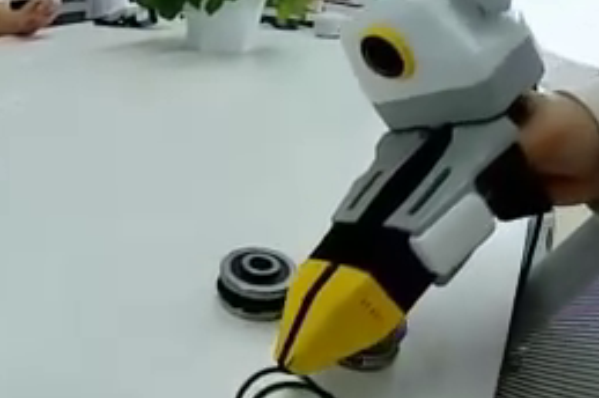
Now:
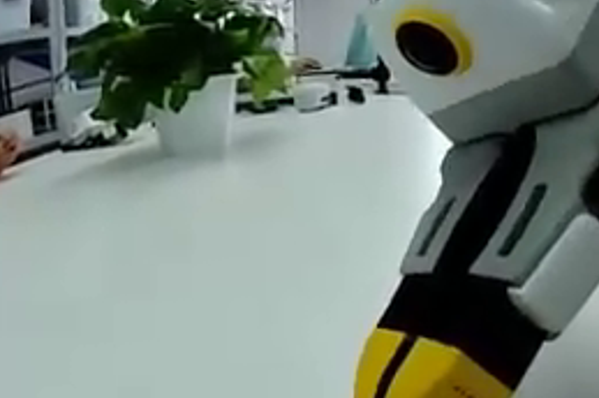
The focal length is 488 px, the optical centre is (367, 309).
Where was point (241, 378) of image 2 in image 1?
[222, 204]
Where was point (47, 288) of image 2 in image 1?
[86, 129]
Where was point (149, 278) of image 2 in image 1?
[167, 137]
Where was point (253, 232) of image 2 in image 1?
[250, 123]
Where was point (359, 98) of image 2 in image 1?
hidden
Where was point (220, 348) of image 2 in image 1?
[212, 186]
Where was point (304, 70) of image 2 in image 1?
out of view
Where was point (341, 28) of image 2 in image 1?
out of view
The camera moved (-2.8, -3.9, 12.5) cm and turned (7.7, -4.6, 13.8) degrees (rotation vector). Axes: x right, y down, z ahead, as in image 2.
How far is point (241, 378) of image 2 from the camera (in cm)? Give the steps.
Match in image 1: (222, 204)
Lens distortion: too large to triangulate
Depth by eye ≈ 22.2 cm
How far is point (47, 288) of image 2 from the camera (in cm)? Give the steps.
Match in image 1: (86, 129)
Lens distortion: too large to triangulate
Depth by eye ≈ 31.7 cm
